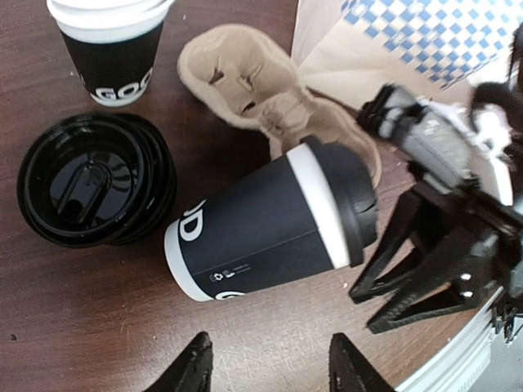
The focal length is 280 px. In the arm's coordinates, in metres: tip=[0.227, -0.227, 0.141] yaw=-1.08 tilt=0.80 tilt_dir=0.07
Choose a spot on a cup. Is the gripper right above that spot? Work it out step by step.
Cup: at (297, 220)
Where the gripper would land: (208, 311)
Error right in the picture ≈ 0.024 m
Error up in the picture ≈ 0.055 m
Picture right, in the arm's axes = (cos(yaw), sin(yaw)) = (cos(-1.08), sin(-1.08)) = (0.471, -0.882)
Picture up, in the arm's axes = (-sin(yaw), cos(yaw)) = (0.882, 0.471)
Move = error right × picture right + error up × picture up = 0.024 × (0.471, -0.882) + 0.055 × (0.882, 0.471) = (0.060, 0.005) m
New position = tip + move = (0.227, -0.227) + (0.060, 0.005) = (0.287, -0.222) m
Distance to move = √(0.060² + 0.005²) = 0.060 m
Lined up (within 0.02 m)? 0.060 ≥ 0.02, so no
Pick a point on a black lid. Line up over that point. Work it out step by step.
Black lid: at (91, 177)
Where the gripper would land: (208, 311)
Error right in the picture ≈ -0.093 m
Error up in the picture ≈ 0.083 m
Picture right, in the arm's axes = (cos(yaw), sin(yaw)) = (cos(-1.08), sin(-1.08)) = (0.471, -0.882)
Picture up, in the arm's axes = (-sin(yaw), cos(yaw)) = (0.882, 0.471)
Move = error right × picture right + error up × picture up = -0.093 × (0.471, -0.882) + 0.083 × (0.882, 0.471) = (0.029, 0.121) m
New position = tip + move = (0.227, -0.227) + (0.029, 0.121) = (0.256, -0.106) m
Distance to move = √(0.029² + 0.121²) = 0.124 m
Lined up before moving (within 0.02 m)? 0.124 ≥ 0.02, so no
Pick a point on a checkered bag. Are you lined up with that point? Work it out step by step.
Checkered bag: at (423, 45)
Where the gripper would land: (208, 311)
Error right in the picture ≈ 0.152 m
Error up in the picture ≈ 0.228 m
Picture right, in the arm's axes = (cos(yaw), sin(yaw)) = (cos(-1.08), sin(-1.08)) = (0.471, -0.882)
Picture up, in the arm's axes = (-sin(yaw), cos(yaw)) = (0.882, 0.471)
Move = error right × picture right + error up × picture up = 0.152 × (0.471, -0.882) + 0.228 × (0.882, 0.471) = (0.273, -0.027) m
New position = tip + move = (0.227, -0.227) + (0.273, -0.027) = (0.500, -0.254) m
Distance to move = √(0.273² + (-0.027)²) = 0.274 m
Lined up (within 0.02 m)? 0.274 ≥ 0.02, so no
